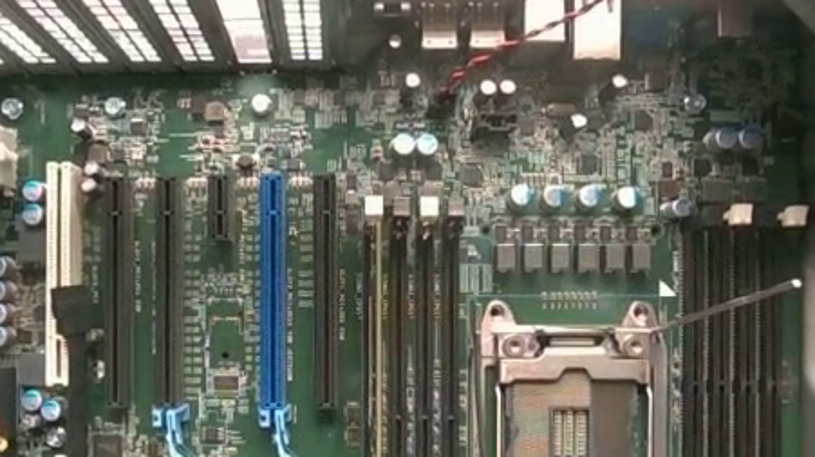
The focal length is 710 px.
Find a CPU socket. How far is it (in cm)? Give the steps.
Location: (568, 400)
Edge pixels: (470, 431), (667, 431)
Apparent span = 667 − 470 = 197 px
Physical span ≈ 7.8 cm
Distance from the camera = focal length × physical span ÷ apparent span = 710 × 7.8 ÷ 197 = 28.1 cm
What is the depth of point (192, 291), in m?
0.285
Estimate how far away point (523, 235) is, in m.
0.281
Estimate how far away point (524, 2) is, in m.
0.255
